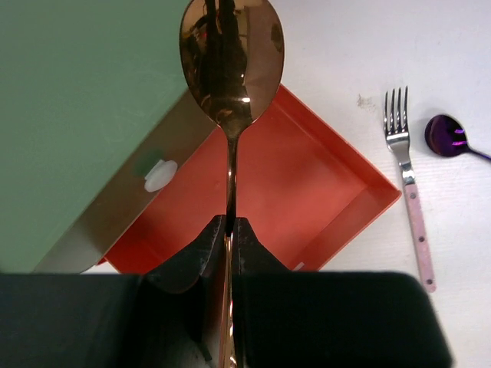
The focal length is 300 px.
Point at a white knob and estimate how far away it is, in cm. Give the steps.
Position in the image: (159, 176)
Opposite edges: (147, 190), (172, 161)
Apparent size = sqrt((172 - 147)^2 + (190 - 161)^2) = 38 px
Actual size ≈ 2.1 cm
Distance from the camera = focal length * actual size / apparent size = 300 * 2.1 / 38 = 16.6 cm
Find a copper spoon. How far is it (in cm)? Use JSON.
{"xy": [231, 38], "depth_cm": 11.1}
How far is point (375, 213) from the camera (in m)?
0.217
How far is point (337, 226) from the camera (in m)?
0.253
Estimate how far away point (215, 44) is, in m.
0.112
